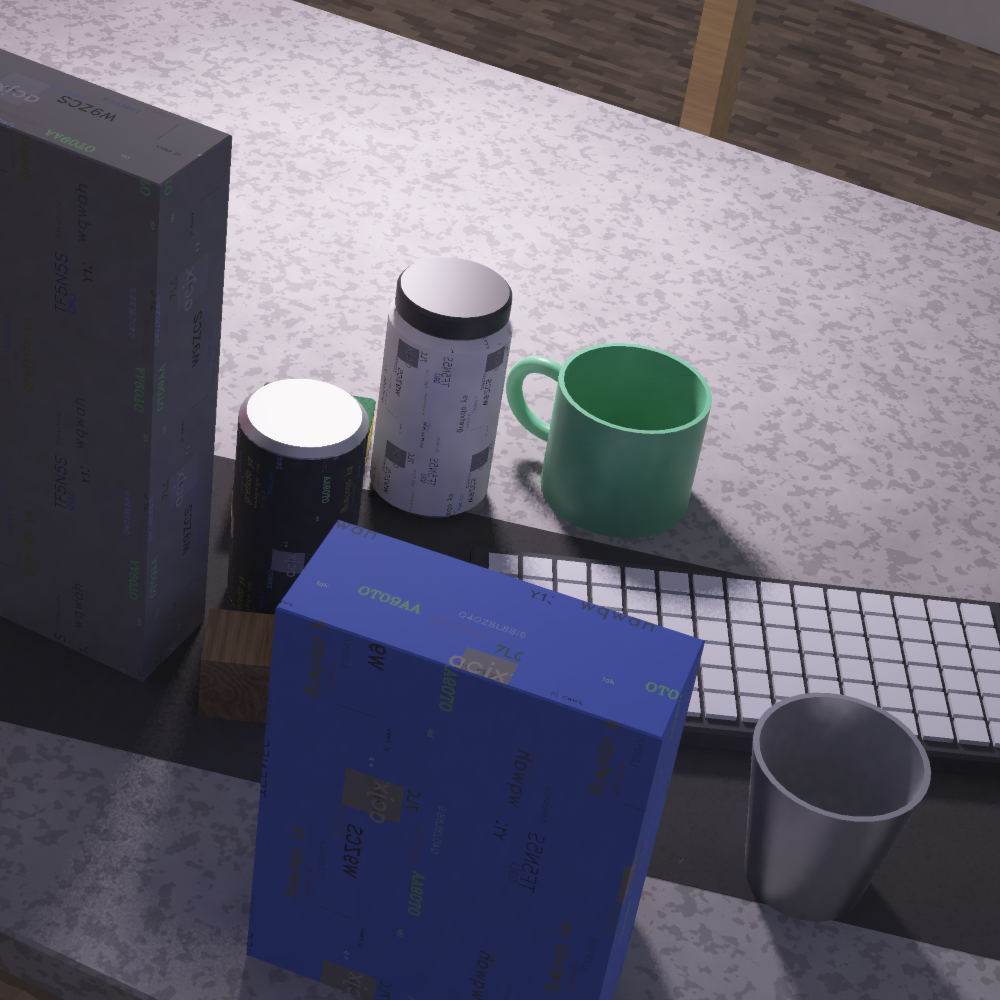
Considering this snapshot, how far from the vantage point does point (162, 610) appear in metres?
1.070

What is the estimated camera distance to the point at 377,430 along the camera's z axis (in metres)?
1.202

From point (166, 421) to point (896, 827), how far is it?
385 millimetres

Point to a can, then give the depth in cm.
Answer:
(291, 484), 106.2 cm

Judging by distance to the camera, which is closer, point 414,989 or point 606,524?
point 414,989

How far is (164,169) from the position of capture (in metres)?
0.915

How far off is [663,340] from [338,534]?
22.36 inches

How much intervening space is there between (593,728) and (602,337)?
2.014 ft

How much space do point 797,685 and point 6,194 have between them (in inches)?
18.67

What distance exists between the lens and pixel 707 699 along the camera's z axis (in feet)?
3.613

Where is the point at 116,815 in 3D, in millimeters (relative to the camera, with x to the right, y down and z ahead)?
(-182, 150, 1010)

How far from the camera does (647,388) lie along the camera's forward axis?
1262mm

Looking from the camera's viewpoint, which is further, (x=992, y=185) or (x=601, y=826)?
(x=992, y=185)

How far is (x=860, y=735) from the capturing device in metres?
1.022

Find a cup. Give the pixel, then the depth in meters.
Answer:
[833, 776], 1.037 meters

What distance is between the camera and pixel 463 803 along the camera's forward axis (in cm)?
85.3

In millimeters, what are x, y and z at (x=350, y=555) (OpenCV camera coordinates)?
(-60, 22, 858)

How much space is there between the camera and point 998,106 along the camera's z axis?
360.6 cm

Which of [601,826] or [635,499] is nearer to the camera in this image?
[601,826]
